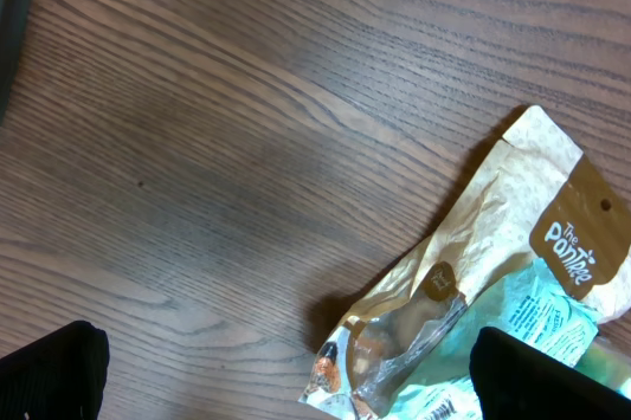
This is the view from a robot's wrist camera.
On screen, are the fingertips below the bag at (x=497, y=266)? yes
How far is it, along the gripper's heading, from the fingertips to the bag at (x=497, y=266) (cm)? 10.1
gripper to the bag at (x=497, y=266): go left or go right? right
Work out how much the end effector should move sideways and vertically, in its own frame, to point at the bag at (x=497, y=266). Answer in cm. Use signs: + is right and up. (11.6, -4.7)
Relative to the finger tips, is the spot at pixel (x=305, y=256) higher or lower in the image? higher
